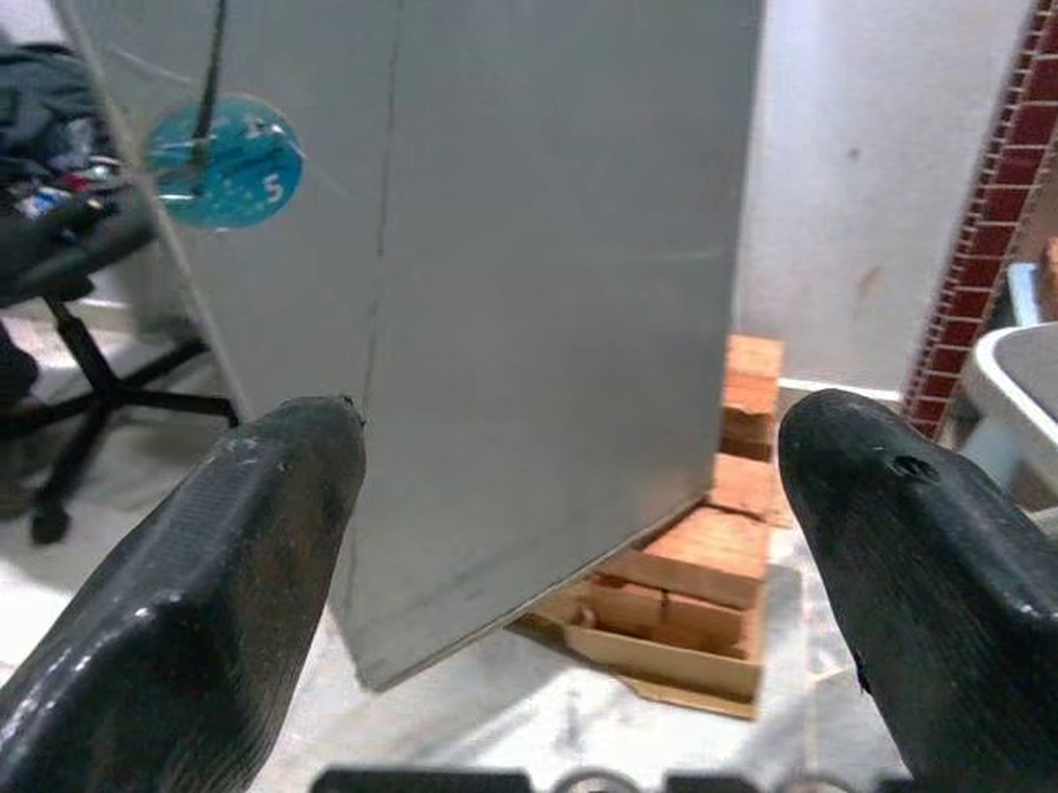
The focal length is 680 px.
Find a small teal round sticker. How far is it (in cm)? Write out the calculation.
Position in the image: (248, 174)
Endpoints: (155, 183), (298, 143)
Size in the image = √((298 - 155)² + (183 - 143)²) = 148 px
Real size ≈ 7.3 cm
Distance from the camera = focal length × real size / size in the image = 680 × 7.3 / 148 = 33.5 cm
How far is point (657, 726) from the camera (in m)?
0.810
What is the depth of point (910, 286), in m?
1.000
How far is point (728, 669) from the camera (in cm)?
81.0
